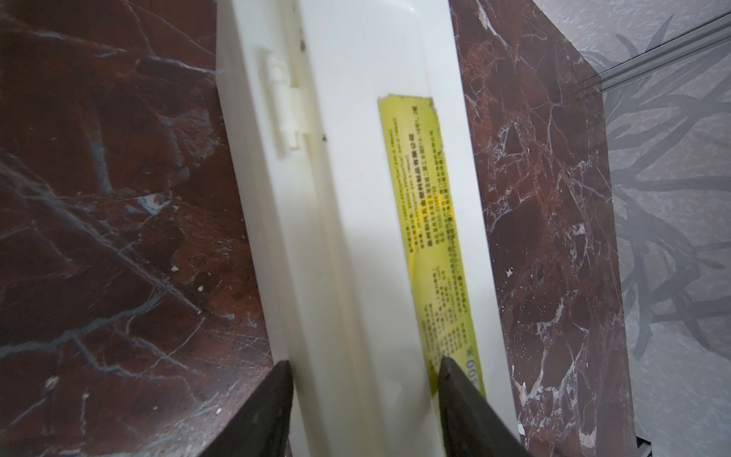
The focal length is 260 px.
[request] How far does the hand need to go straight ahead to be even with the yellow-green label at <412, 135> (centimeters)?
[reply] 3.9 centimeters along the approach axis.
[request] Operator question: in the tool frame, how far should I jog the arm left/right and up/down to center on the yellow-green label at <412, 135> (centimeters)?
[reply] It's 1.8 centimeters right and 7.3 centimeters up.
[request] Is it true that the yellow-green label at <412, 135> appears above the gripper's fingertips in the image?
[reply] Yes.
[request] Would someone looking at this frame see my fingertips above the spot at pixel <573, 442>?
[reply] Yes.
